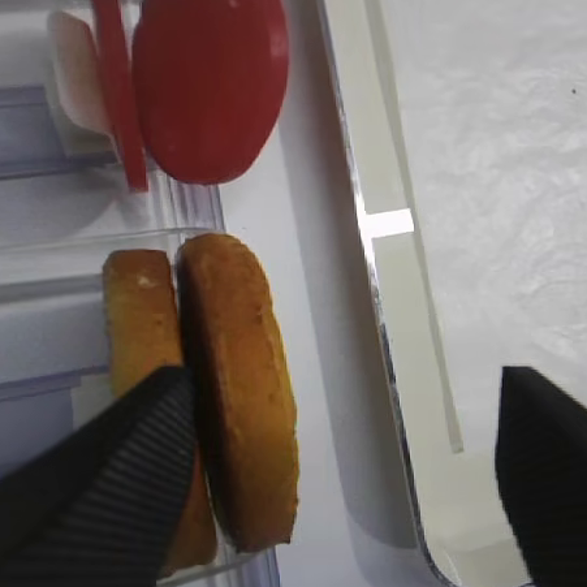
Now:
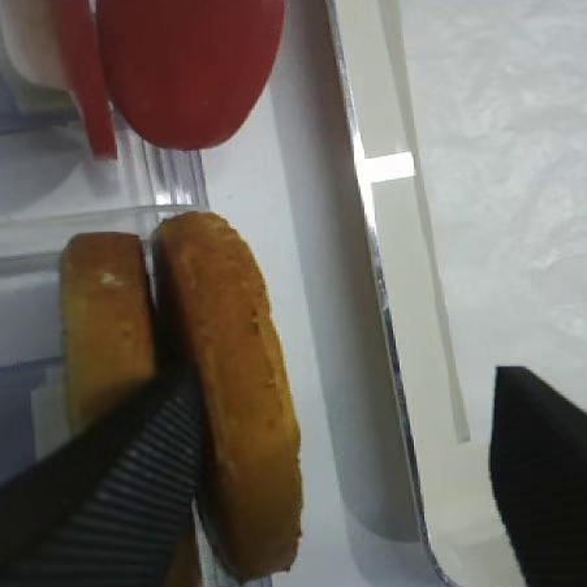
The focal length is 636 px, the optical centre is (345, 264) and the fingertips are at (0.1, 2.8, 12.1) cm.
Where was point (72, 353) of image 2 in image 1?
[114, 339]
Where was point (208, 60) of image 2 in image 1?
[226, 107]
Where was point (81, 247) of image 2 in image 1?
[120, 256]
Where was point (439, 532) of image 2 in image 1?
[434, 536]
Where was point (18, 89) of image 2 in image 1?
[66, 135]
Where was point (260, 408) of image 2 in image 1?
[262, 383]
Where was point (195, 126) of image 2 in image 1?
[214, 162]
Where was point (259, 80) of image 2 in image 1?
[268, 123]
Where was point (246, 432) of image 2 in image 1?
[250, 403]
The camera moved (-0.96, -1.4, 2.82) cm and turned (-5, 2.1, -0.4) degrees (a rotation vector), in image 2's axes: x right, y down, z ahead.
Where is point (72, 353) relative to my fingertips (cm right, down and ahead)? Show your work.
In image 1: (114, 339)
Lens distortion: small
With the camera's turn undone = (114, 339) rotated by (5, -2.1, 0.4) degrees = (88, 282)
Parallax in y = 282 - 353 = -71 px
Pixels from centre = 282 - 264 = 18 px
Depth = (focal length · move down - pixels from centre · move ahead) / parallax = (636 · (-1.4) - 18 · 2.82) / (-71) = (-890.4 - 50.76) / (-71) = -941.16 / (-71) = 13.3 cm
Right of the camera = (x - centre x) · depth / focal length = (72 - 345) · 13.3 / 636 = -5.7 cm
Down from the camera = (y - centre y) · depth / focal length = (353 - 264) · 13.3 / 636 = 1.9 cm
Offset = (right, down, depth) - fingertips = (-5.7, 1.9, 13.3) - (0.1, 2.8, 12.1) = (-5.8, -0.9, 1.2) cm
Between the fingers? no
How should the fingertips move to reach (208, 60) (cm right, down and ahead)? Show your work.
In image 1: (226, 107)
Lens distortion: small
With the camera's turn undone = (226, 107) rotated by (5, -2.1, 0.4) degrees = (200, 44)
Parallax in y = 44 - 60 = -16 px
Pixels from centre = 44 - 264 = -220 px
Depth = (focal length · move down - pixels from centre · move ahead) / parallax = (636 · (-1.4) - (-220) · 2.82) / (-16) = (-890.4 - (-620.4)) / (-16) = -270 / (-16) = 16.9 cm
Right of the camera = (x - centre x) · depth / focal length = (208 - 345) · 16.9 / 636 = -3.6 cm
Down from the camera = (y - centre y) · depth / focal length = (60 - 264) · 16.9 / 636 = -5.4 cm
Offset = (right, down, depth) - fingertips = (-3.6, -5.4, 16.9) - (0.1, 2.8, 12.1) = (-3.7, -8.2, 4.8) cm
Between the fingers? no
